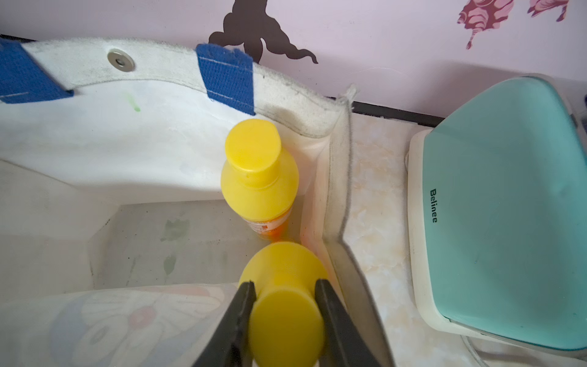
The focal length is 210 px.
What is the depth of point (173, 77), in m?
0.156
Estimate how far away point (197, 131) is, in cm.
20.6
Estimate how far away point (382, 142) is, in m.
0.377
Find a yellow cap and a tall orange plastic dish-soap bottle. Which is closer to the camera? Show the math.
Yellow cap: at (276, 320), depth ≈ 7.0 cm
Tall orange plastic dish-soap bottle: at (260, 180), depth ≈ 11.0 cm
Comparison: 7.0 < 11.0
Closer: yellow cap
